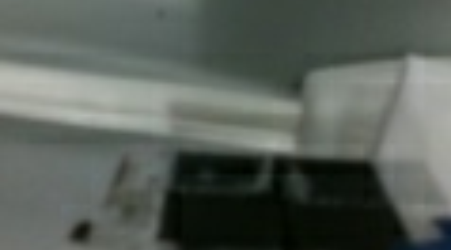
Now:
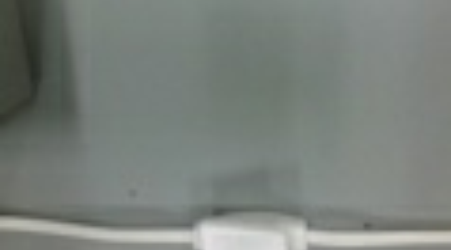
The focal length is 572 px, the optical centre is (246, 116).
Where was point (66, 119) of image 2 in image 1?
out of view
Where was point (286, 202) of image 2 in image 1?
out of view
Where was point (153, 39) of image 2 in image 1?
out of view
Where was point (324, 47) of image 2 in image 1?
out of view
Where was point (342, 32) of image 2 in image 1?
out of view
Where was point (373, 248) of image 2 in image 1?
out of view
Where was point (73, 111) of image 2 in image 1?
out of view
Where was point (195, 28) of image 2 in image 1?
out of view
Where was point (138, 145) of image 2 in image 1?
out of view
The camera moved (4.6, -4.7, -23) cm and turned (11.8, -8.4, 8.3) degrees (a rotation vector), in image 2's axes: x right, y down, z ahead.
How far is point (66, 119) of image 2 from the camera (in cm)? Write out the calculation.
Match in image 1: out of view, so can't triangulate
Depth by eye ≈ 29.6 cm
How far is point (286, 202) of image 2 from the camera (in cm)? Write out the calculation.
Match in image 1: out of view, so can't triangulate
Depth by eye ≈ 29.8 cm
